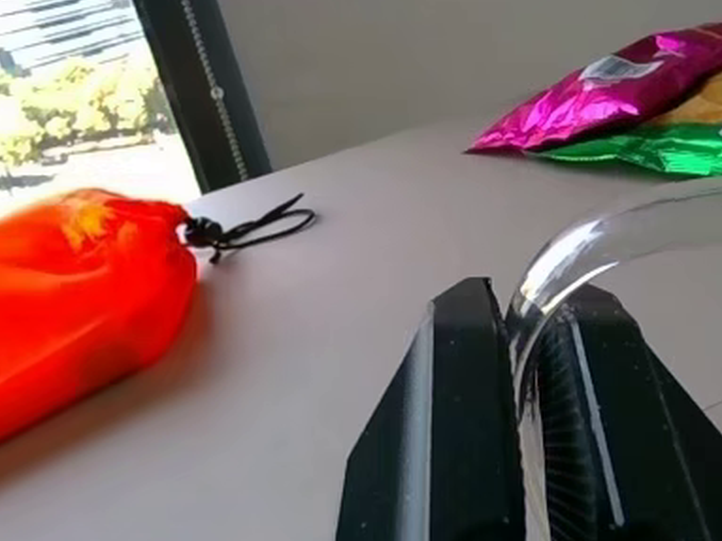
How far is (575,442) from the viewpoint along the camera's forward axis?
6.8 cm

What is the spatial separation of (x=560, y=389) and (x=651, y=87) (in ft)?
1.024

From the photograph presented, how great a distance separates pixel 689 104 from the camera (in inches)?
13.17

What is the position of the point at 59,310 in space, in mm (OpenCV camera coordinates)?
(-100, 13, 258)

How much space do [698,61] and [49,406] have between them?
31.7 centimetres

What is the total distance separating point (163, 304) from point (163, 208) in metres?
0.061

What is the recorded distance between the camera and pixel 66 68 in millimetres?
1136

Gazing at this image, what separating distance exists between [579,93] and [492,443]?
34.7 cm

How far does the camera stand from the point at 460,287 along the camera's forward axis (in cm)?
8.8

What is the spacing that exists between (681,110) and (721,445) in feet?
1.016

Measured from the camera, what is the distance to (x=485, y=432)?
65 millimetres

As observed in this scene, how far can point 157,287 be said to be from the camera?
288mm

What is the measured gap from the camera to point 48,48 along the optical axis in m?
1.117

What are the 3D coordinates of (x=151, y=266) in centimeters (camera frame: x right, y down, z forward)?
(-7.8, -0.2, 28.9)

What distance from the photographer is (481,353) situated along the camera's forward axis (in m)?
0.073

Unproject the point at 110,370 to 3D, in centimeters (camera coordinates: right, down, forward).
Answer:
(-8.5, 3.4, 26.4)

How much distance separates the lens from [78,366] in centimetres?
25.4
